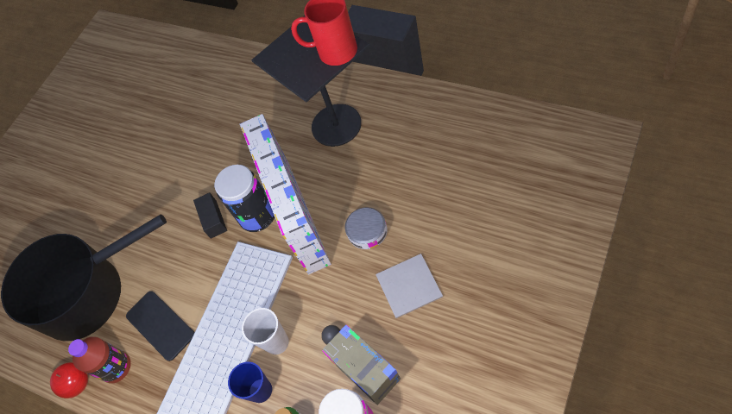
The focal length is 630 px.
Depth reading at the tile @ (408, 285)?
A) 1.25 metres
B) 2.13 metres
A

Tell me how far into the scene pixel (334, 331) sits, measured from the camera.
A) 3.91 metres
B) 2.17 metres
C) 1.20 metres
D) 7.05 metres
C

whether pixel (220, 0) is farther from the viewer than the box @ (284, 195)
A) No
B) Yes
B

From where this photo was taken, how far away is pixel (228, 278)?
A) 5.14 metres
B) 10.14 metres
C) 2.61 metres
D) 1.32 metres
D

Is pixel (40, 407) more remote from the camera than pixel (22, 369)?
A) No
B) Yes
B

